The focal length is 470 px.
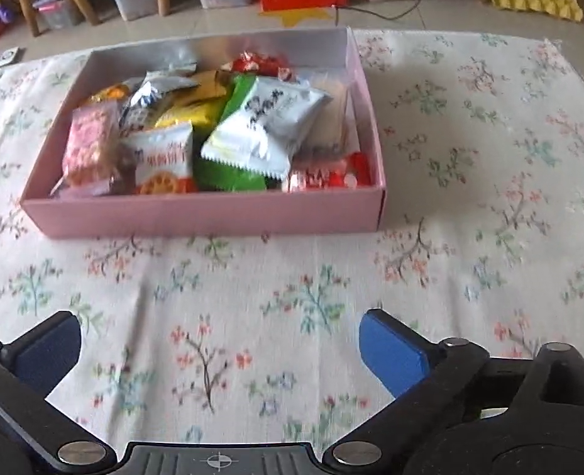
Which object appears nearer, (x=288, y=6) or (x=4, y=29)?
(x=288, y=6)

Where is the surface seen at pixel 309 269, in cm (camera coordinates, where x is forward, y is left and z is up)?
(30.5, -1.2, -2.1)

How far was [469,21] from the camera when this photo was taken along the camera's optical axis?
103.5 cm

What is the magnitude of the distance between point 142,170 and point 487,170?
0.26 m

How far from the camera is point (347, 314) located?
285 mm

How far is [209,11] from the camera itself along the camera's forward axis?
1155 millimetres

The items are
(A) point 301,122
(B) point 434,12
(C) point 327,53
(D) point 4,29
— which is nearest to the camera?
(A) point 301,122

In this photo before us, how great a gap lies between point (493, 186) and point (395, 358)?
267 mm

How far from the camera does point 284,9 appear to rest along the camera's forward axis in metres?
1.11

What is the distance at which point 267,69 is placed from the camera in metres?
0.37

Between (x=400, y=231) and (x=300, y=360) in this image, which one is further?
(x=400, y=231)

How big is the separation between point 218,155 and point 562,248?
25.1cm

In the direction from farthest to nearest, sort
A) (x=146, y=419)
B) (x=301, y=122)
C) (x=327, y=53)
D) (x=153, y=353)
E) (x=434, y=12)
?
(x=434, y=12) → (x=327, y=53) → (x=301, y=122) → (x=153, y=353) → (x=146, y=419)

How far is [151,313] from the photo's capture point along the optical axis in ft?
0.95

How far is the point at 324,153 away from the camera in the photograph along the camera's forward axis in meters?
0.30

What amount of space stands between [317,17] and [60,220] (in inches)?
38.14

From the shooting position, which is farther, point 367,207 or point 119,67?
point 119,67

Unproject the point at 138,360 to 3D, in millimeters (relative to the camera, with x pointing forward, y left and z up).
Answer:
(271, 92, -77)

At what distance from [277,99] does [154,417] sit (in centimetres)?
21.9

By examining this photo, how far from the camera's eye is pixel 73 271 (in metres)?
0.31

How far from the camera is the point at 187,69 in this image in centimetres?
41.3

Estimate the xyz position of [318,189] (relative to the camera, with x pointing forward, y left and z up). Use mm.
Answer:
(284, -16, 29)

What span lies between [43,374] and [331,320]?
20.5 centimetres
